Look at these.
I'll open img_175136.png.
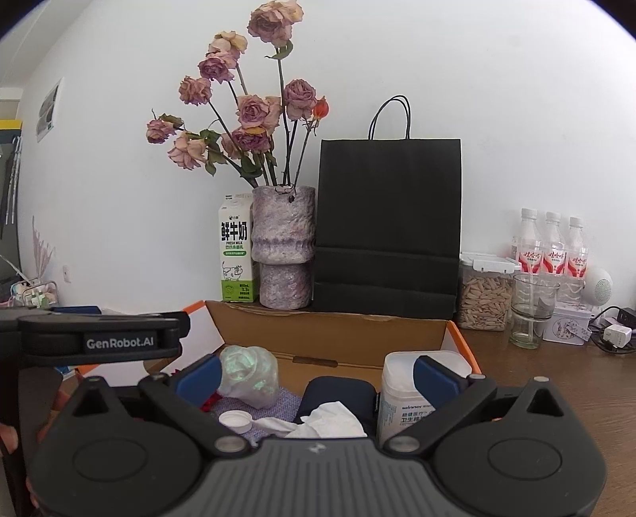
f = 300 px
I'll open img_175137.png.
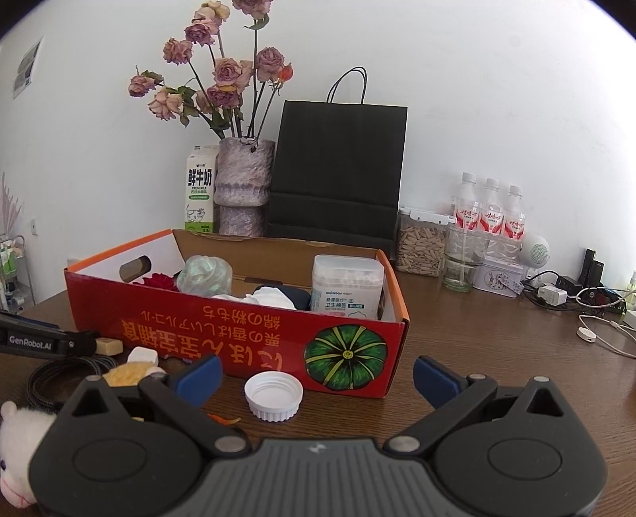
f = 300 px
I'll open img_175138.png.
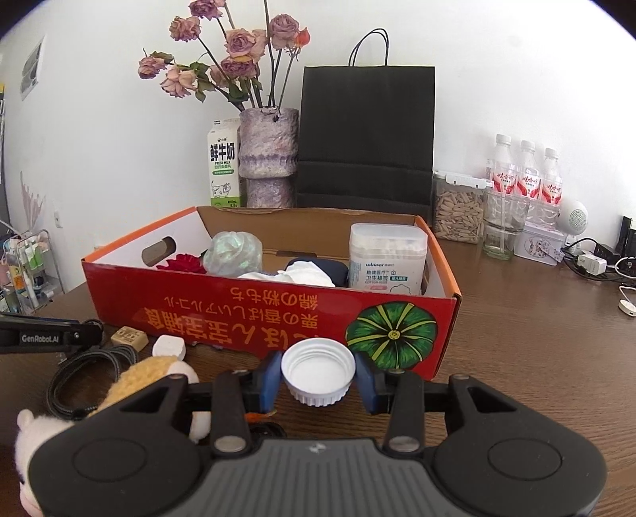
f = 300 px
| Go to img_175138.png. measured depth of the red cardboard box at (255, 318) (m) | 0.198 |
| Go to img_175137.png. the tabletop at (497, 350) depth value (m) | 0.305 |
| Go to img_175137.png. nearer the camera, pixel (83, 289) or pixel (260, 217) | pixel (83, 289) |
